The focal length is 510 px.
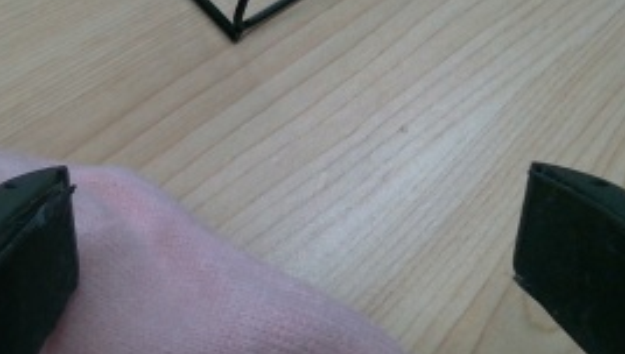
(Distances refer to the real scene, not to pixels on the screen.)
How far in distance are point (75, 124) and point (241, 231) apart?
2.79 inches

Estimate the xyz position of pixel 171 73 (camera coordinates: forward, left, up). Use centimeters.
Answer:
(17.9, 5.2, 3.8)

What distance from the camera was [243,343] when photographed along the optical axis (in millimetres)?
123

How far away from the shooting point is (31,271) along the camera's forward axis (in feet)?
0.249

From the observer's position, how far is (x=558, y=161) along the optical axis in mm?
172

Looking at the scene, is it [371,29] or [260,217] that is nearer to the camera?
[260,217]

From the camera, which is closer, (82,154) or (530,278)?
(530,278)

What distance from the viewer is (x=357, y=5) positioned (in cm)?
19.6

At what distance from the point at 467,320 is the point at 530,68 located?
93 millimetres

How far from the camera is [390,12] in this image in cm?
19.5

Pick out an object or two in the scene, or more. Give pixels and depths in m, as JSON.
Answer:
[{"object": "pink hat", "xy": [192, 343], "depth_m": 0.123}]

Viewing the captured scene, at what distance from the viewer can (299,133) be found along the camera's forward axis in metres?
0.171

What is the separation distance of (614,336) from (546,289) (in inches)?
0.56

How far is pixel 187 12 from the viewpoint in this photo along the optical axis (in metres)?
0.190

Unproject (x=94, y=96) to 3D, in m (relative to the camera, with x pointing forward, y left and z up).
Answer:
(0.173, 0.078, 0.029)

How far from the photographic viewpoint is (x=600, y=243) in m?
0.083

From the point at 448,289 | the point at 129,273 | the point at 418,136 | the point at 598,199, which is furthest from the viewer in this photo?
the point at 418,136

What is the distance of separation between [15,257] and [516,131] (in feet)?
0.511
